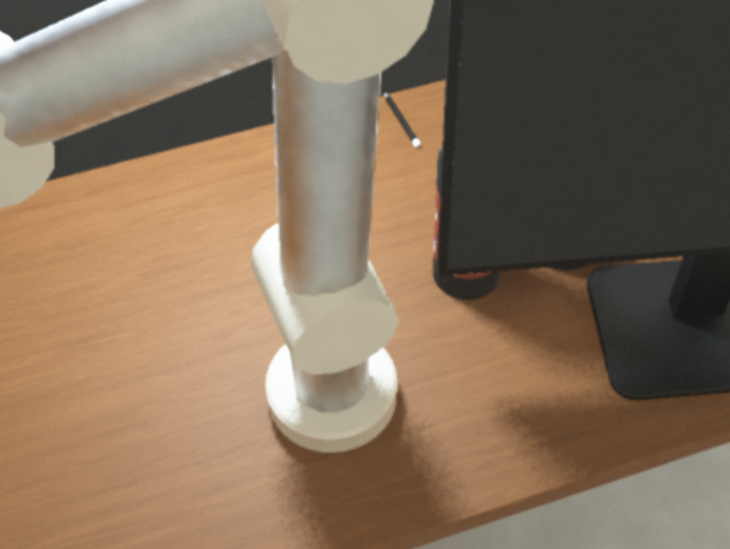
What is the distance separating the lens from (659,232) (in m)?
1.07

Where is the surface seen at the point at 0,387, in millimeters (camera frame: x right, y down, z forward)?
(-381, 118, 1193)

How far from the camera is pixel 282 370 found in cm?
115.6

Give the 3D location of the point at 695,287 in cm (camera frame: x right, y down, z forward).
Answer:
(34.1, 1.3, 116.6)

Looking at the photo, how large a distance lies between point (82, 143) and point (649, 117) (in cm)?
108.7

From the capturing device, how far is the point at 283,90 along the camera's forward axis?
0.80 meters

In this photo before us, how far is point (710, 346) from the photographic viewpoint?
1190mm

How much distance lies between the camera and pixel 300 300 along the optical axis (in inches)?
38.24

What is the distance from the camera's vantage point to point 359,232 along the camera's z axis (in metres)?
0.92

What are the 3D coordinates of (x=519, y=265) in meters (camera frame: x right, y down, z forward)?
(0.149, -0.009, 1.094)

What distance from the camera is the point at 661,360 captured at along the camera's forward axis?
46.52 inches

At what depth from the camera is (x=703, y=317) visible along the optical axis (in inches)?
47.72

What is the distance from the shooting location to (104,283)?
1.27m
